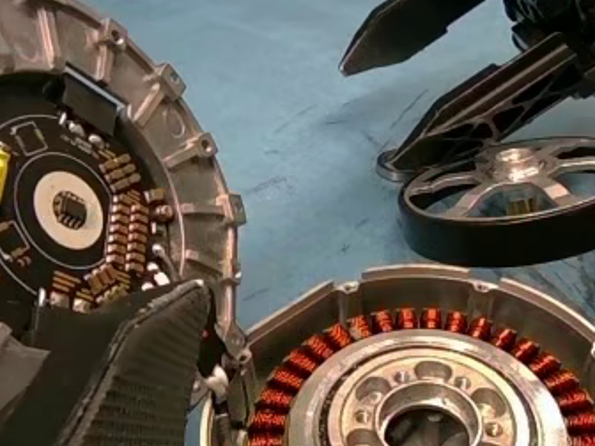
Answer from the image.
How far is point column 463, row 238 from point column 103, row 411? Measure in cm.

approx. 15.1 cm

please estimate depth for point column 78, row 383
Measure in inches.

approx. 2.9 in

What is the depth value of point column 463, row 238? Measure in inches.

approx. 8.1 in

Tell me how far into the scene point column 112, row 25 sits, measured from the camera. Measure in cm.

approx. 15.6 cm

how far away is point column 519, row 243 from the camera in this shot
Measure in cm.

approx. 19.9 cm

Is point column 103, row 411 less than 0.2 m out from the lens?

yes

